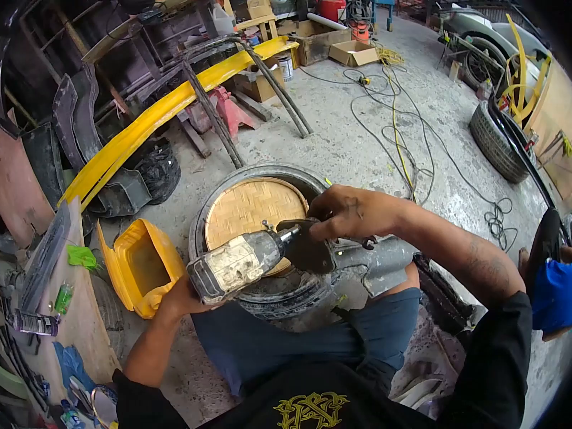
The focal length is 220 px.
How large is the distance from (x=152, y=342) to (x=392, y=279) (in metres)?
0.462

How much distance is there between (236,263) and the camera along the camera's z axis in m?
0.239

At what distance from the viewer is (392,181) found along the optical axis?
1.053 meters

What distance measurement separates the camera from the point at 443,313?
0.690 meters

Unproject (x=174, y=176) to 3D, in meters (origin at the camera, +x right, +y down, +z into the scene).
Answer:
(-0.638, -0.224, 1.145)

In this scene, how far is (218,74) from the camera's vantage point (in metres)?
1.113

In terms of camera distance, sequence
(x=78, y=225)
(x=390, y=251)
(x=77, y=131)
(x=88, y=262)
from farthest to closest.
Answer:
(x=77, y=131), (x=78, y=225), (x=88, y=262), (x=390, y=251)

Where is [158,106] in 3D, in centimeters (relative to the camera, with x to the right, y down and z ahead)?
(-72.8, -64.9, 101.7)

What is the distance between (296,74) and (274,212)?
1.494m

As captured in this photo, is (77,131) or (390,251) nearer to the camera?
(390,251)

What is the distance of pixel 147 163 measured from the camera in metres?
1.103

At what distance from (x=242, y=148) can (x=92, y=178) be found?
94.6 centimetres

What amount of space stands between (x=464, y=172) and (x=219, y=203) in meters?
1.445

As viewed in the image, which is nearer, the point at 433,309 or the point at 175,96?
the point at 433,309

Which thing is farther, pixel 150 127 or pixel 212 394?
pixel 150 127

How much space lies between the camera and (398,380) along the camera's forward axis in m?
0.658

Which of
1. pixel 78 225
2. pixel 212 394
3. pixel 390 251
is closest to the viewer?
pixel 390 251

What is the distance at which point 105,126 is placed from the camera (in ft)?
4.256

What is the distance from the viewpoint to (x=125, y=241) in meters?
0.853

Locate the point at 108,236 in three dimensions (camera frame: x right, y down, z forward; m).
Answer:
(-1.171, 0.138, 1.100)

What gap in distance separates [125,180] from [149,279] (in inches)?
24.08

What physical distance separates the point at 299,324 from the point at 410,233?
739 mm

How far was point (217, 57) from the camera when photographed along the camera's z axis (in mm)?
1109
